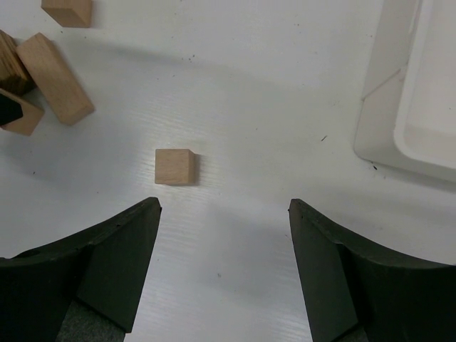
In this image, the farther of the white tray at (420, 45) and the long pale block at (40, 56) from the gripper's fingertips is the long pale block.
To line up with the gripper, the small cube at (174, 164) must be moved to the right in this image.
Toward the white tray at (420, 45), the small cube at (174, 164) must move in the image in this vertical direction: up.
